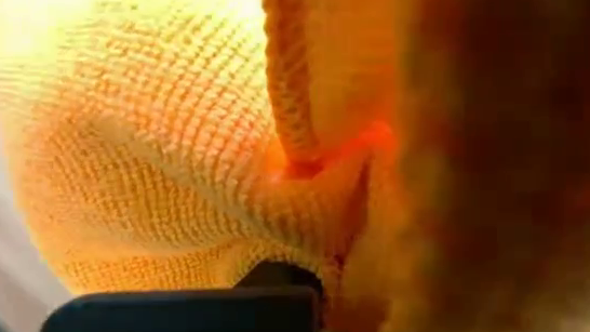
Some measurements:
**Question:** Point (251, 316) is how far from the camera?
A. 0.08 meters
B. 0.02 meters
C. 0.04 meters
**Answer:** C.

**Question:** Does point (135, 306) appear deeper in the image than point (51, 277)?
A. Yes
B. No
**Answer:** B.

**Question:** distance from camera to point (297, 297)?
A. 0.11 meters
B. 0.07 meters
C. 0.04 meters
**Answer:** C.

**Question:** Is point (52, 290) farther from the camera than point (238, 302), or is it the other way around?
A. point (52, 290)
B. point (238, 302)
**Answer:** A.

